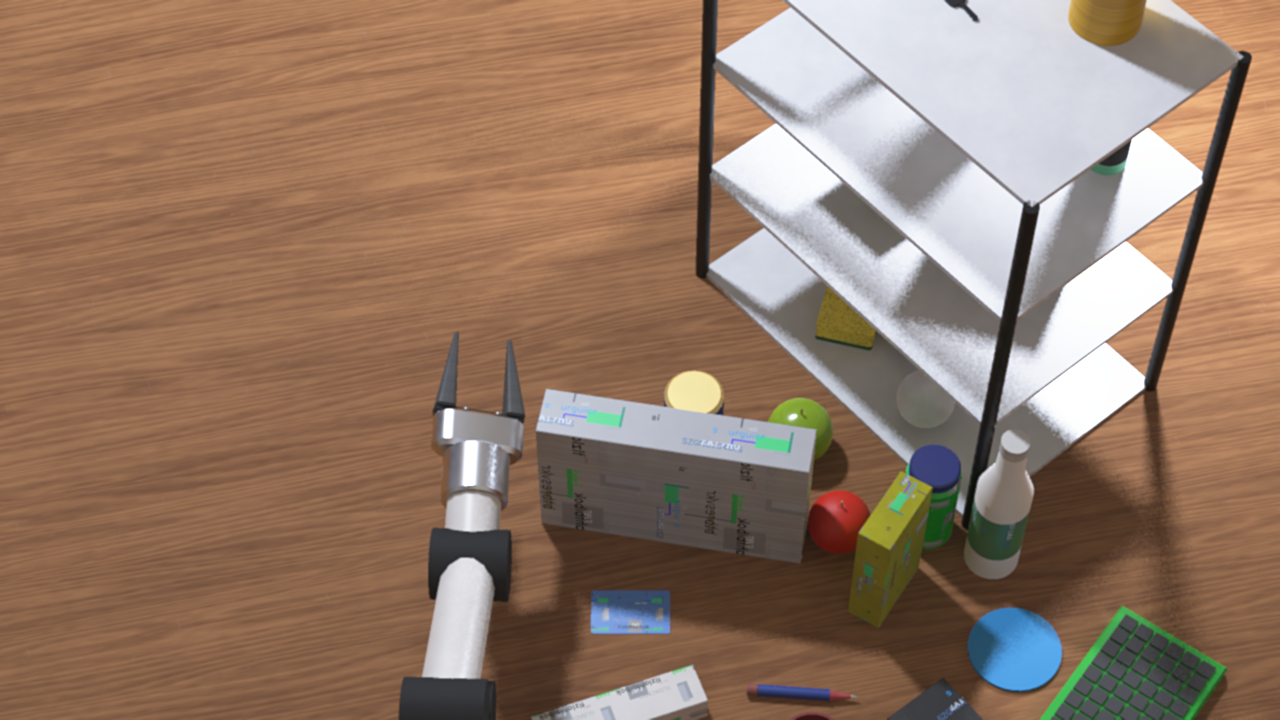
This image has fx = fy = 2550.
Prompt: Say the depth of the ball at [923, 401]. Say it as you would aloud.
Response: nine feet

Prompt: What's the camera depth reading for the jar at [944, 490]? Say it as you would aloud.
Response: nine feet

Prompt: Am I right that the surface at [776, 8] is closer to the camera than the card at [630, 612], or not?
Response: no

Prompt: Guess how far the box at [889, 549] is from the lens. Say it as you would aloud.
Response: nine feet

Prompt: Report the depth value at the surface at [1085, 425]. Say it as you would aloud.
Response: ten feet

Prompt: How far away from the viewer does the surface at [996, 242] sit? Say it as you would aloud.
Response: nine feet

